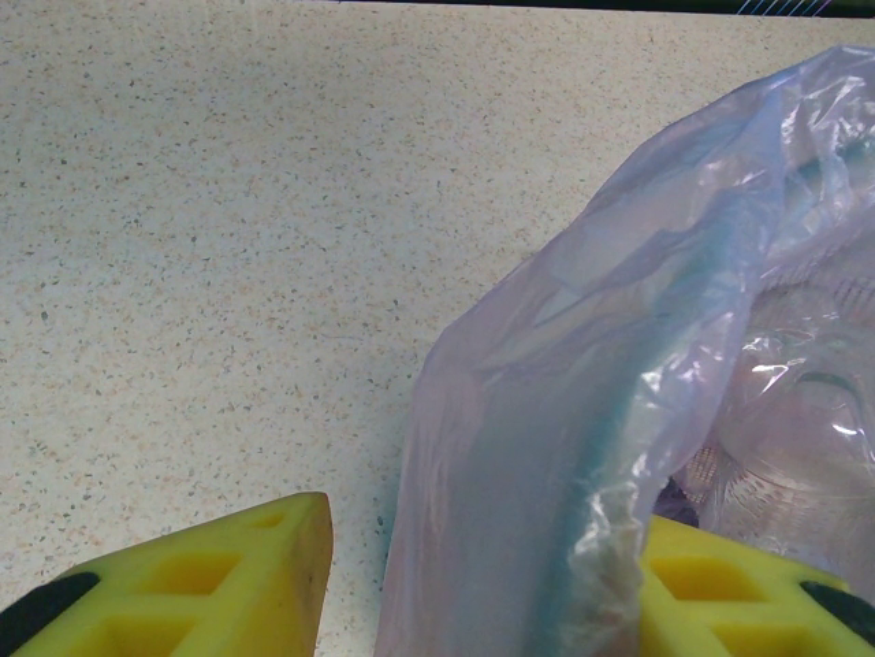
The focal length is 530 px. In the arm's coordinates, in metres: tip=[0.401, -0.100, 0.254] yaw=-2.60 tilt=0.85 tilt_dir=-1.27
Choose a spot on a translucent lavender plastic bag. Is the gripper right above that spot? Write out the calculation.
Translucent lavender plastic bag: at (576, 386)
Going straight down, the gripper lands at: (444, 523)
Offset right in the picture ≈ 0.009 m
Offset up in the picture ≈ 0.017 m
Picture right, in the arm's axes = (cos(yaw), sin(yaw)) = (cos(-2.60), sin(-2.60)) = (-0.857, -0.516)
Picture up, in the arm's axes = (-sin(yaw), cos(yaw)) = (0.516, -0.857)
Move = offset right × picture right + offset up × picture up = 0.009 × (-0.857, -0.516) + 0.017 × (0.516, -0.857) = (0.001, -0.019) m
New position = tip + move = (0.401, -0.100) + (0.001, -0.019) = (0.402, -0.119) m
Distance to move = √(0.001² + (-0.019)²) = 0.019 m
Lined up (within 0.02 m)? 0.019 < 0.02, so yes
